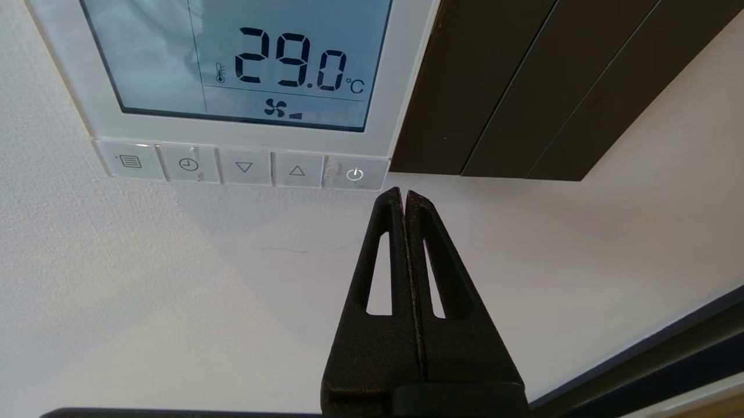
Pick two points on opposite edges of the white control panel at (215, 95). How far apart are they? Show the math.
Actual span ≈ 8.3 cm
Endpoints: (72, 95), (411, 95)
Span in pixels = 411 − 72 = 339 px
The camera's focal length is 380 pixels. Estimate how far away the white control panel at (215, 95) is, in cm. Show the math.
Distance from the camera = focal length × actual span / span in pixels = 380 × 8.3 / 339 = 9.3 cm
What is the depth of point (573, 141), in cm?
13.3
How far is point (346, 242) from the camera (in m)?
0.173
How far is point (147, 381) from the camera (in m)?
0.249
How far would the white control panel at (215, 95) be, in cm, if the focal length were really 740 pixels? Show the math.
Distance from the camera = focal length × actual span / span in pixels = 740 × 8.3 / 339 = 18.1 cm
